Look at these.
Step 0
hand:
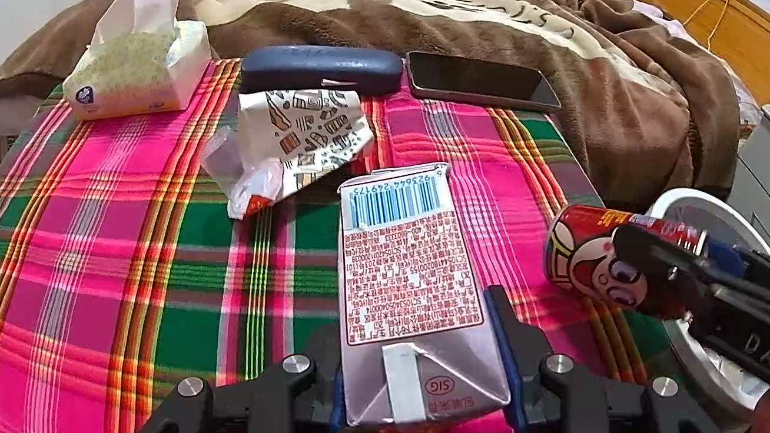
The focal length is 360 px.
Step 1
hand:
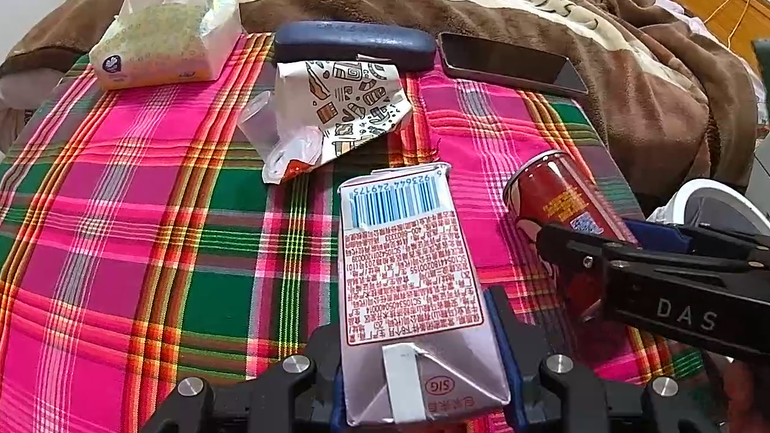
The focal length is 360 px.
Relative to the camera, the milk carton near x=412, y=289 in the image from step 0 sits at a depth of 4 inches.
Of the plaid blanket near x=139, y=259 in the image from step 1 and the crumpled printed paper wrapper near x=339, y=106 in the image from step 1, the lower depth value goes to the plaid blanket.
